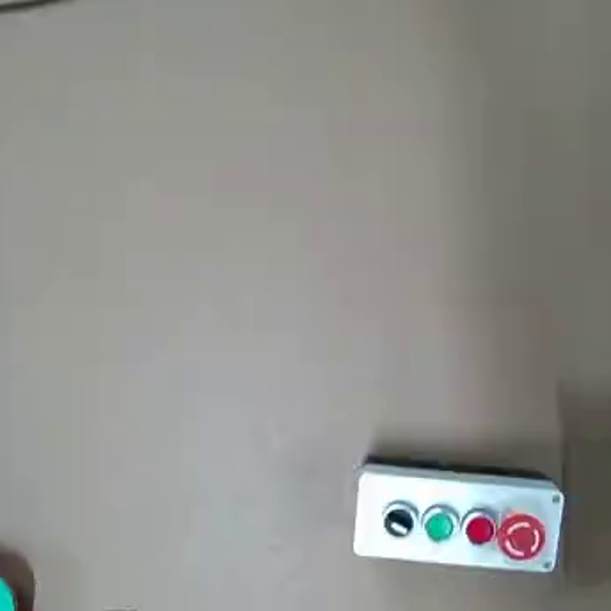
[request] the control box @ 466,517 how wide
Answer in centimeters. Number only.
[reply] 7.6
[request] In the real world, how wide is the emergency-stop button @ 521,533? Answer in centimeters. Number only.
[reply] 3.7
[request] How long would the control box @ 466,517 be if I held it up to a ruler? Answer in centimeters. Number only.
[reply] 16.9
